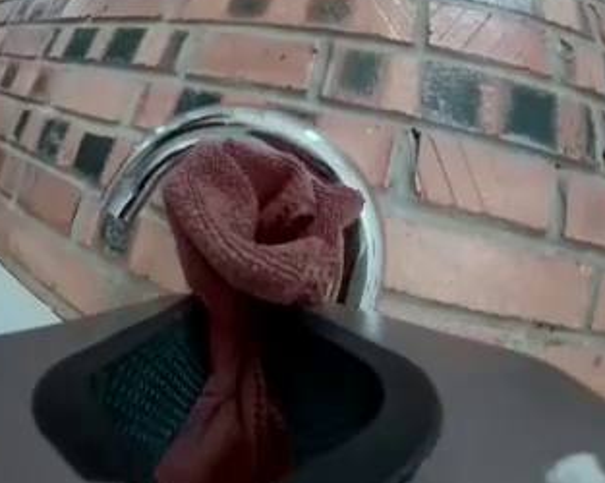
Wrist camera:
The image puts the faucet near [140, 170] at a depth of 128 millimetres.
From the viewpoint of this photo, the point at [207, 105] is 215 millimetres away.
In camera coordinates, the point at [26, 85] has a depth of 236 millimetres.
